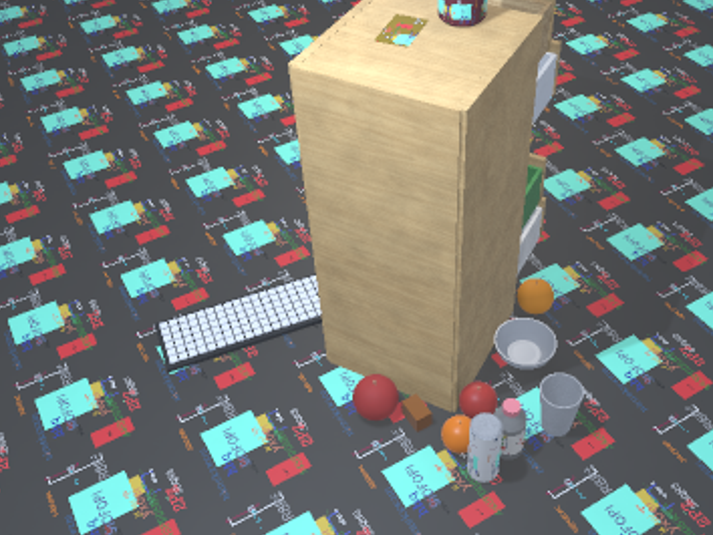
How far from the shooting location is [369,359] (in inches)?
61.05

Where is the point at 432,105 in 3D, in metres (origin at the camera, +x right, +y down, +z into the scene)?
(0.100, -0.214, 1.082)

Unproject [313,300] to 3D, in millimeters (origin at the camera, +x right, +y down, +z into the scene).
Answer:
(-88, 68, 1726)

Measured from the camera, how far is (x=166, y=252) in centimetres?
188.4

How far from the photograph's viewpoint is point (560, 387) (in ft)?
4.810

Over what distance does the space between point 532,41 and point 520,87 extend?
0.231 ft

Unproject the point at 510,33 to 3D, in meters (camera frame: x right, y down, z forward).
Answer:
(0.228, -0.346, 1.200)

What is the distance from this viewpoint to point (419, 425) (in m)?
1.491

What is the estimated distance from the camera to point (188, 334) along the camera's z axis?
1681 mm

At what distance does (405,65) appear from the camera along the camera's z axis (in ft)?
3.779

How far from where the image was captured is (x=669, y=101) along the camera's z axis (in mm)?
2194

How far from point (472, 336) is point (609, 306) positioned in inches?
15.31

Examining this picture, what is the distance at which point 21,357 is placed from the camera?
1690 mm

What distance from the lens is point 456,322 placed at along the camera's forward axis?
1.356m

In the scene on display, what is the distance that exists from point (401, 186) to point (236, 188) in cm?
90.3

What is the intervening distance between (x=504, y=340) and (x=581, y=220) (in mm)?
423
